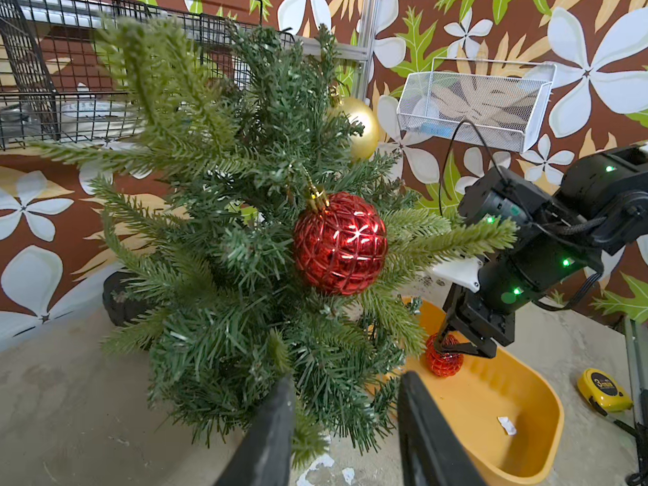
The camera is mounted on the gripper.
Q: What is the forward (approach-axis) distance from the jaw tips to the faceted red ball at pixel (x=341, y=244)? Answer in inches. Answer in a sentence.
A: The along-axis distance from the fingertips to the faceted red ball at pixel (x=341, y=244) works out to 2.9 inches.
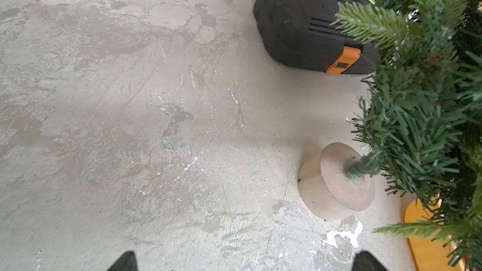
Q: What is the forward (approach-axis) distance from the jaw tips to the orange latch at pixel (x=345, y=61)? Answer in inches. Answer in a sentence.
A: The along-axis distance from the fingertips to the orange latch at pixel (x=345, y=61) works out to 14.6 inches.
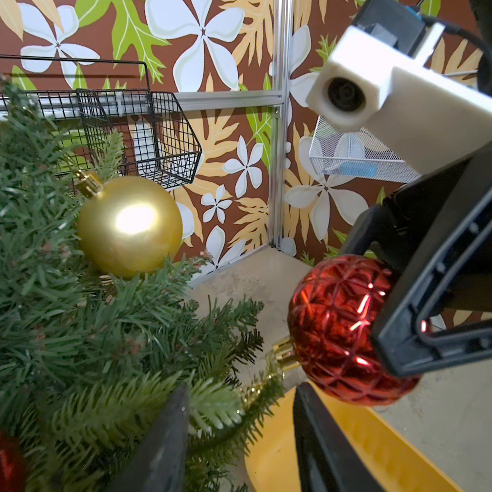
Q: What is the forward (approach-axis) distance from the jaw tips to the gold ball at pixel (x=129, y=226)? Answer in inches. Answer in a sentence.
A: The along-axis distance from the fingertips to the gold ball at pixel (x=129, y=226) works out to 2.7 inches.
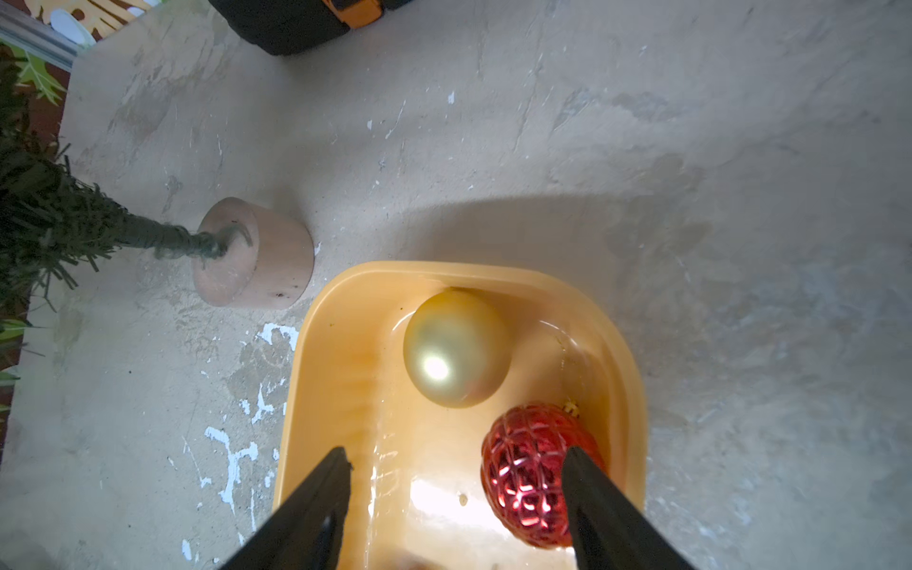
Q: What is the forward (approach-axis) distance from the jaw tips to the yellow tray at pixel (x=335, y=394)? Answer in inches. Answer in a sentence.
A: The along-axis distance from the fingertips to the yellow tray at pixel (x=335, y=394) works out to 2.9 inches.
